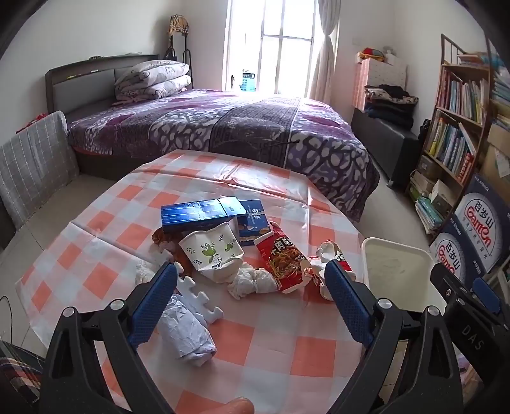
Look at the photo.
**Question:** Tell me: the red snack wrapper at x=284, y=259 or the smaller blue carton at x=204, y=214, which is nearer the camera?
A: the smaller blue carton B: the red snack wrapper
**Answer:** B

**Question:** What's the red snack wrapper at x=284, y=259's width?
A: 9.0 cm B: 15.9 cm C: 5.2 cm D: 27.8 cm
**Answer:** C

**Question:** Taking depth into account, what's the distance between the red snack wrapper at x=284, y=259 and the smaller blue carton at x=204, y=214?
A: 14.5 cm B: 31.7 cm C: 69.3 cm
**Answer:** A

